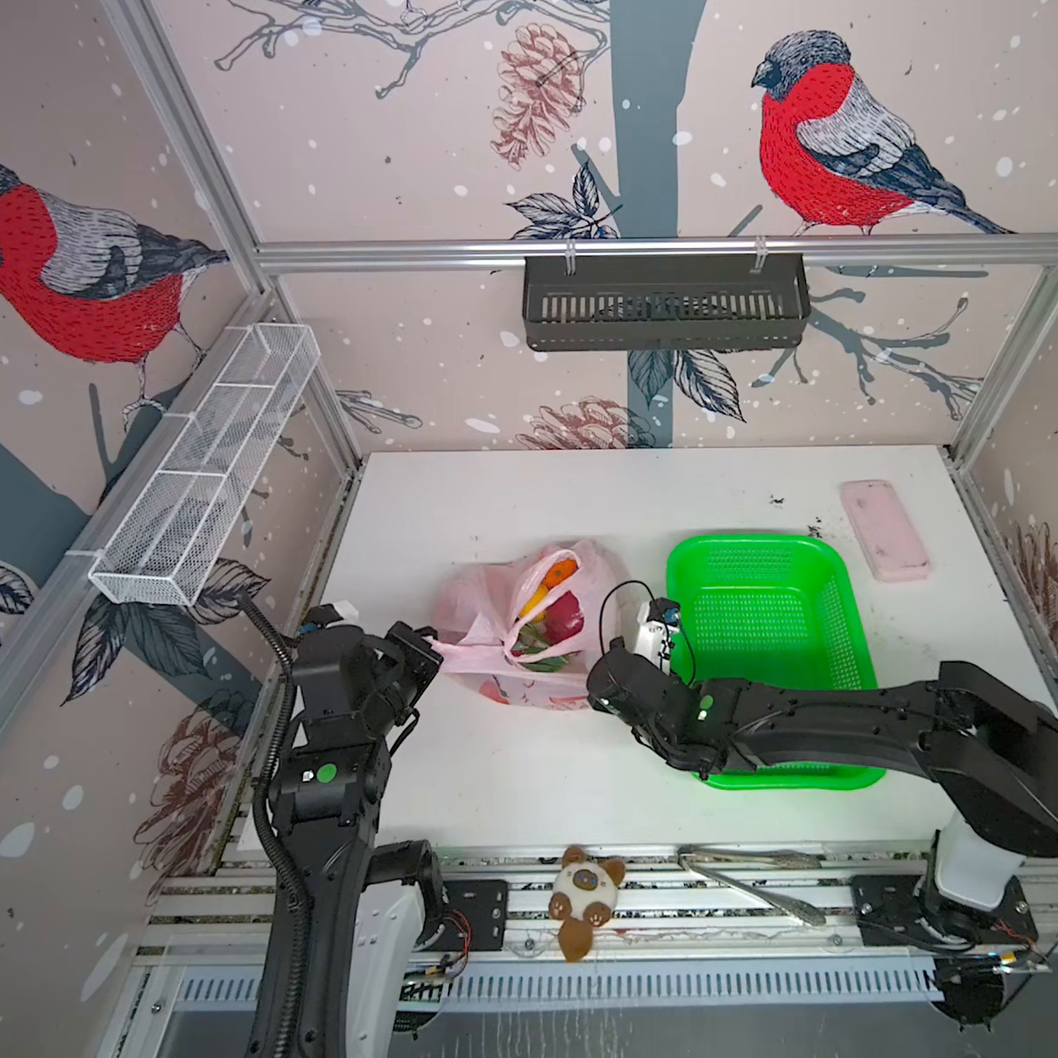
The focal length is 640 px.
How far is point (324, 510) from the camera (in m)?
1.221
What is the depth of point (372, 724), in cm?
60.0
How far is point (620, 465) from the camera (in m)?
1.285
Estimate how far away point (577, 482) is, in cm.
127.3
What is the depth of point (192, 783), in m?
0.831
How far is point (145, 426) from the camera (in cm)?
77.1
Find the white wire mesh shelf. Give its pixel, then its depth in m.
(190, 486), 0.779 m
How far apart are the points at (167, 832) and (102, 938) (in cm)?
11.7
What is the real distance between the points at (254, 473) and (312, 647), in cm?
33.4
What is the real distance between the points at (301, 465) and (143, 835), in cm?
61.1
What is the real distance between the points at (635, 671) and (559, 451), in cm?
73.7
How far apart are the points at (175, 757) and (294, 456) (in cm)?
51.0
